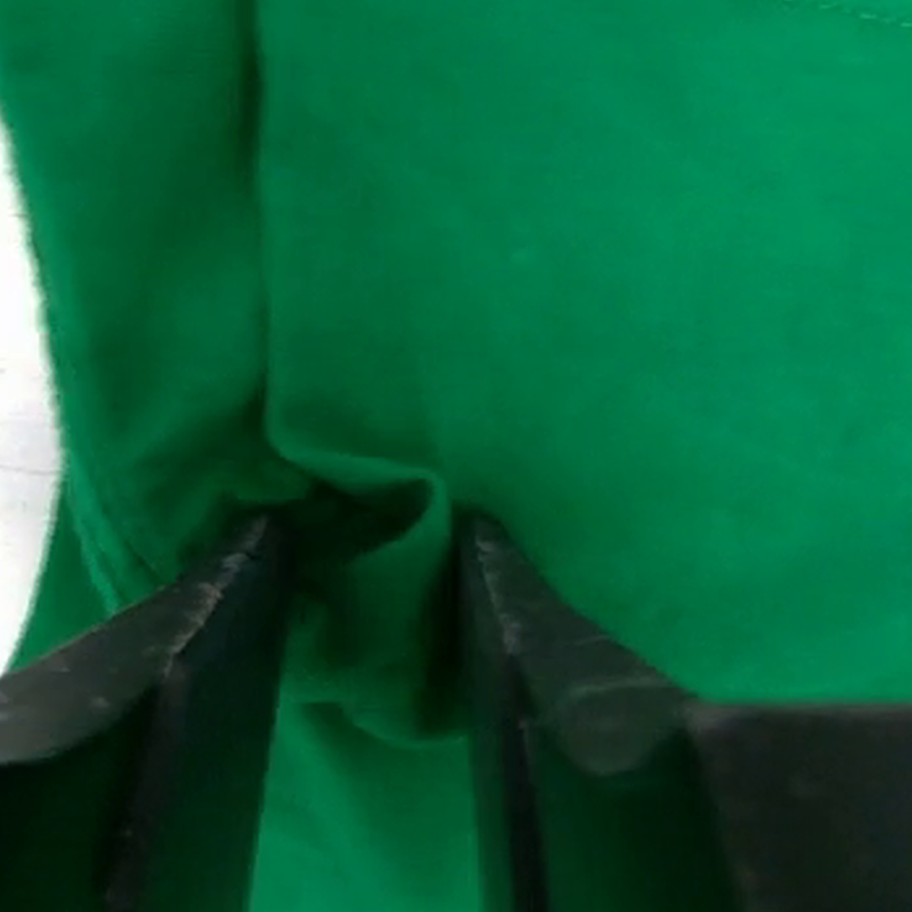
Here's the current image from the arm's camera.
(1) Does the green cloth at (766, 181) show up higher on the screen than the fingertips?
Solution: Yes.
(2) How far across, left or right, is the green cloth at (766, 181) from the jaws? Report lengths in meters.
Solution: That's 0.052 meters right.
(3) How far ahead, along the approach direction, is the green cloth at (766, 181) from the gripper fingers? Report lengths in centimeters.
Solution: 2.8 centimeters or so.
